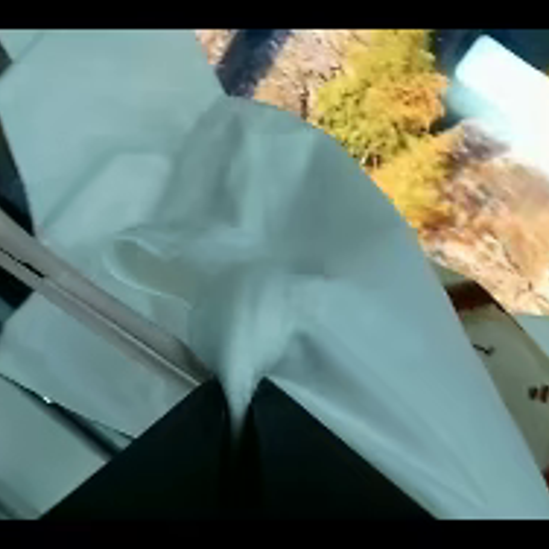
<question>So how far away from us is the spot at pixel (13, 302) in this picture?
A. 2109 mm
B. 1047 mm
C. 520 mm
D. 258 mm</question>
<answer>C</answer>
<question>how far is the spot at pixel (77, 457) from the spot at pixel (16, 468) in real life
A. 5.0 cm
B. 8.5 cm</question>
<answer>A</answer>
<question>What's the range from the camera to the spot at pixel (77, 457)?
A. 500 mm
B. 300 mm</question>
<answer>A</answer>
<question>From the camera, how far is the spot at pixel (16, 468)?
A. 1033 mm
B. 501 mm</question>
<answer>B</answer>
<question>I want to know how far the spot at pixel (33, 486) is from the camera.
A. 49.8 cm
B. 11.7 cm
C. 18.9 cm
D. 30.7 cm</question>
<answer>A</answer>
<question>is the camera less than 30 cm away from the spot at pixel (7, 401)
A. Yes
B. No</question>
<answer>B</answer>
